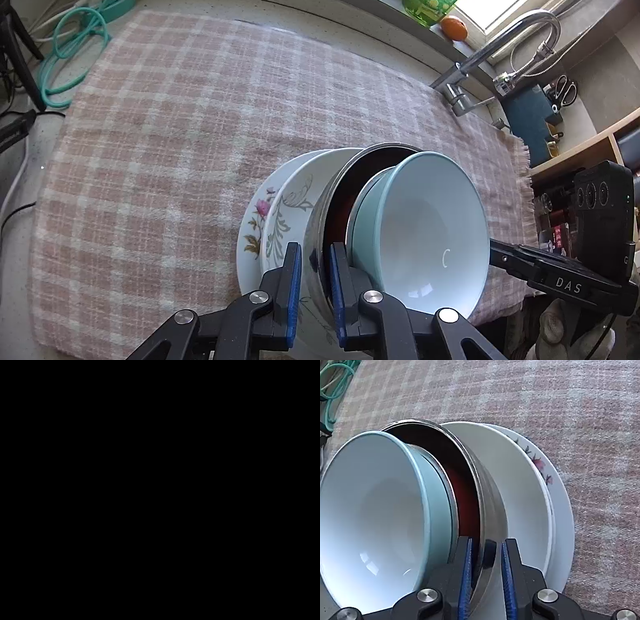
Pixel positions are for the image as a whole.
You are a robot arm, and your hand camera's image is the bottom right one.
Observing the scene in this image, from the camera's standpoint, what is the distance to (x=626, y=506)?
178 millimetres

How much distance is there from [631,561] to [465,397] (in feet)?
0.761

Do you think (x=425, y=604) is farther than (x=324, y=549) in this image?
No

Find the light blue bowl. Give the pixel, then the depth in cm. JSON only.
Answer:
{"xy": [373, 516], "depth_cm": 16.3}

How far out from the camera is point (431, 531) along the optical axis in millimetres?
105

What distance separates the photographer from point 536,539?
0.503ft

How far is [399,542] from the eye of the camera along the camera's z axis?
16.2cm

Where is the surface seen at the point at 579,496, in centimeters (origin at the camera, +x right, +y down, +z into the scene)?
(7.9, 0.6, 19.6)

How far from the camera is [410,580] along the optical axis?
15.5 centimetres

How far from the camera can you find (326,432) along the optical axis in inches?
18.83

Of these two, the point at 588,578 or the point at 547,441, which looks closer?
the point at 588,578

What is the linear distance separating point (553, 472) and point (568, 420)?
60mm

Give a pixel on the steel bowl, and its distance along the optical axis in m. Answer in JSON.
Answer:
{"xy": [491, 500], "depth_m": 0.131}

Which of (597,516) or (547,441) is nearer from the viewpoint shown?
(597,516)

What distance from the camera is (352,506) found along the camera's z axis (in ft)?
0.525

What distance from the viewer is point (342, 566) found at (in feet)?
0.489

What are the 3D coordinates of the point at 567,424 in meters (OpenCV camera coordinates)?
(0.077, -0.057, 0.213)

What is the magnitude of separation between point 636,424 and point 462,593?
0.191 metres

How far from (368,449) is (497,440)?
0.088 meters
